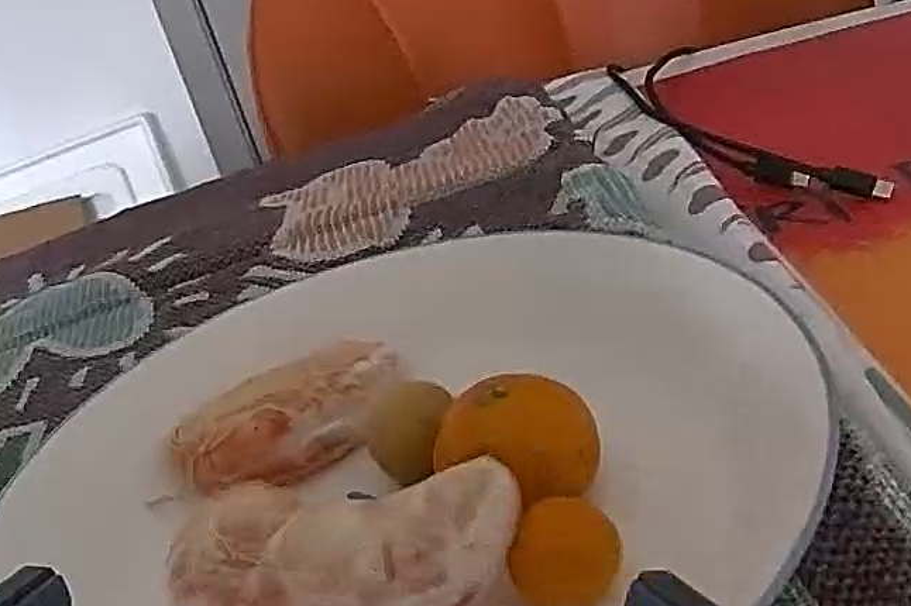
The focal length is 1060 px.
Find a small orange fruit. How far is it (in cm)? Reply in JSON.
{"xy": [532, 422], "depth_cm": 23.4}
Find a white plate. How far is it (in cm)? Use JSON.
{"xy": [712, 402], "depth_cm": 23.1}
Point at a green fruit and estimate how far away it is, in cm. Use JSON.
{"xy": [406, 415], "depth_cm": 26.6}
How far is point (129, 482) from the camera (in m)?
0.291
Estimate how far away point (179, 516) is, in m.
0.287
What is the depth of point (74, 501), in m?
0.277
